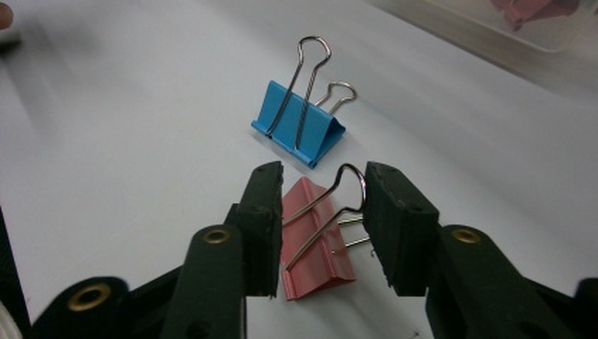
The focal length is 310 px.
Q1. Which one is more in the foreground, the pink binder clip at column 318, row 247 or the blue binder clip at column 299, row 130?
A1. the pink binder clip

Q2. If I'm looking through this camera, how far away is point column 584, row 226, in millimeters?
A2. 118 mm

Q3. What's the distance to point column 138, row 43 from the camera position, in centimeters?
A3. 23.1 cm

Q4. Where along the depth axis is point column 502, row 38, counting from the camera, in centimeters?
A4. 17.3 cm

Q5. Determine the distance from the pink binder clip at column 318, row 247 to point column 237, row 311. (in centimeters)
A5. 6.6 cm

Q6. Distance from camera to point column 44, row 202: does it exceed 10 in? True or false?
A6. false

